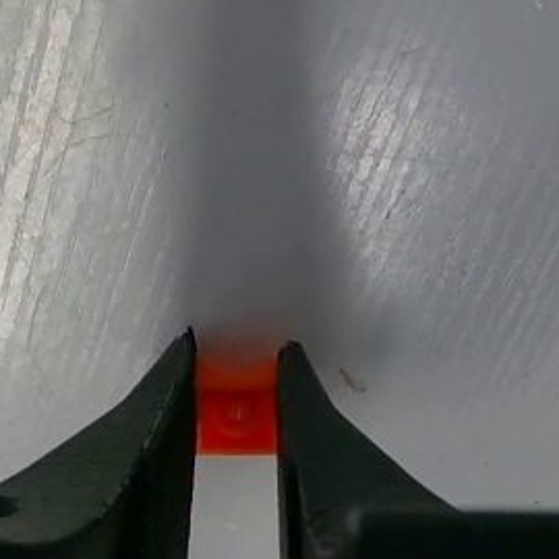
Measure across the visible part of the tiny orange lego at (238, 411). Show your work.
True span ≈ 1.7 cm
Endpoints: (238, 363), (238, 454)
Apparent span = 454 − 363 = 91 px
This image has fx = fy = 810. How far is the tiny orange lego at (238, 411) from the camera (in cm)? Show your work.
Distance = focal length × true span / apparent span = 810 × 1.7 / 91 = 15.1 cm
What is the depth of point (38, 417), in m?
0.157
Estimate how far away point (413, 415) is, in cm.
15.9
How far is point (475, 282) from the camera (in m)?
0.148
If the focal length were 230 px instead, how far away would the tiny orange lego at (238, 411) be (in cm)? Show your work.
Distance = focal length × true span / apparent span = 230 × 1.7 / 91 = 4.3 cm
